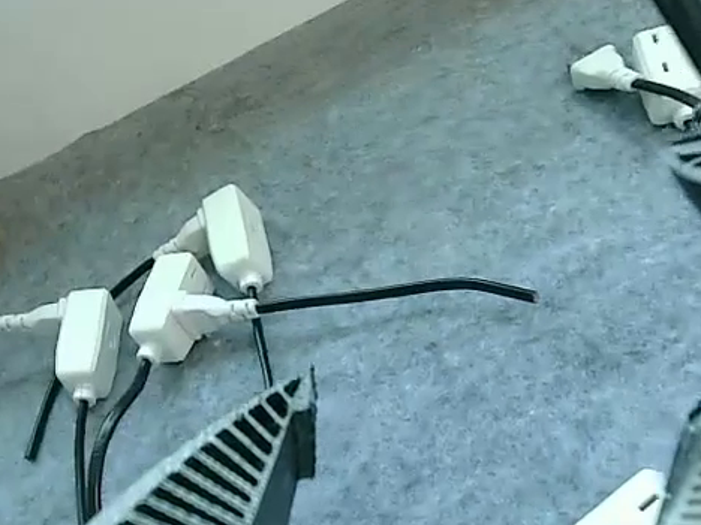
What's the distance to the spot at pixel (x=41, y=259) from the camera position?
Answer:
The depth is 16.0 in.
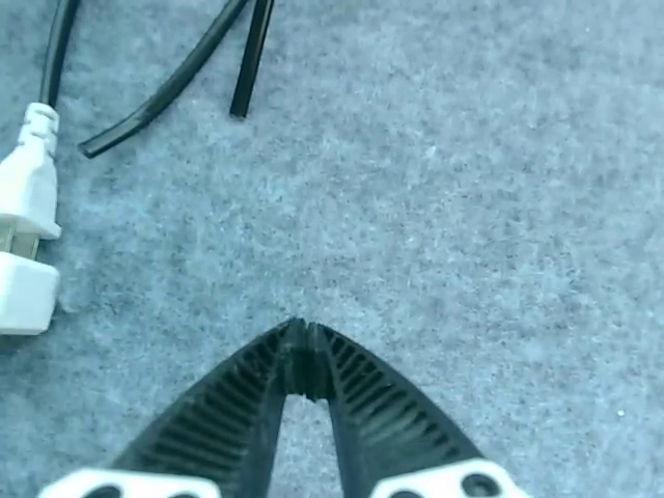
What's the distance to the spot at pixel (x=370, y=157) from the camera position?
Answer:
The depth is 6.2 in.
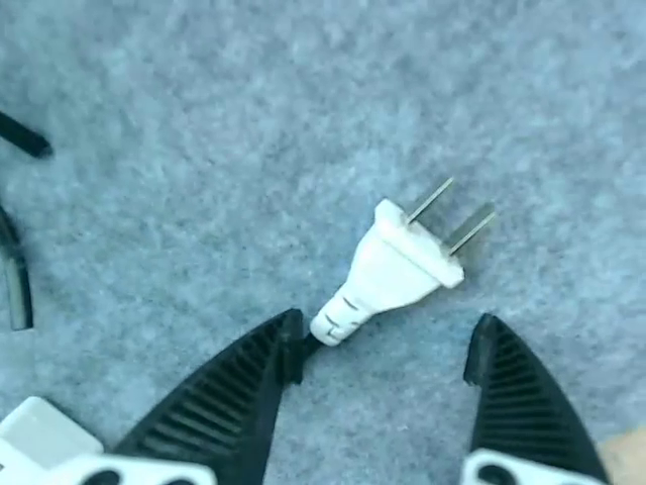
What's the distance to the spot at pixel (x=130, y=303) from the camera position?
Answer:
The depth is 4.9 in.
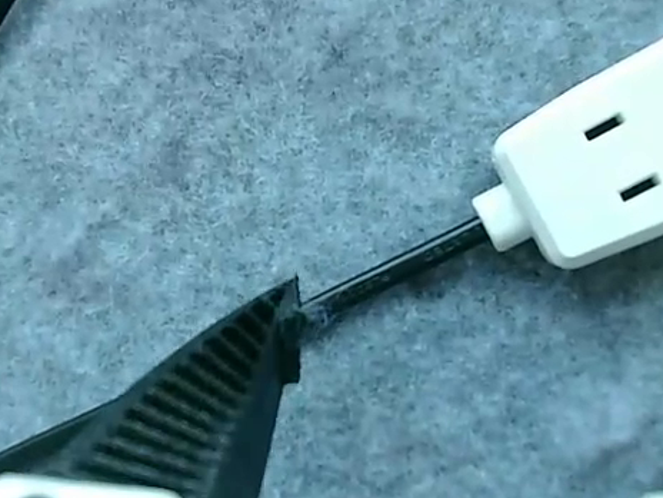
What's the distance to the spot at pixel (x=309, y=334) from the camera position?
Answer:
The depth is 5.4 in.
